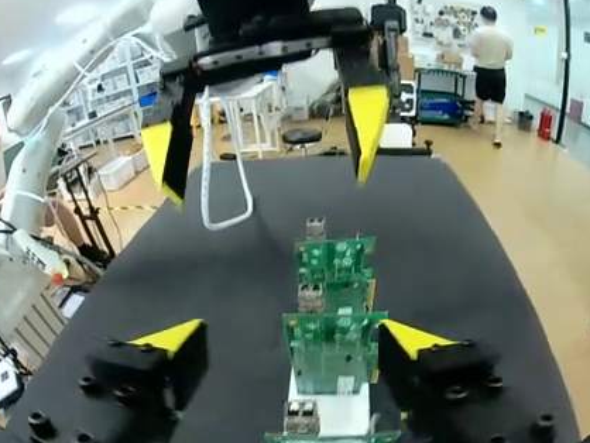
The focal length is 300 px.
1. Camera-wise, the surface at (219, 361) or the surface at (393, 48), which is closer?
The surface at (219, 361).
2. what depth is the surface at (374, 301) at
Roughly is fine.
36 centimetres.
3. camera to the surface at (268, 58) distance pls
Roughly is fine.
17 centimetres.
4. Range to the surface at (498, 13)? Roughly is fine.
269 centimetres.
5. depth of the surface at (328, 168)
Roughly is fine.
71 centimetres.
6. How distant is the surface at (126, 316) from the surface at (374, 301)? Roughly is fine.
35 centimetres.
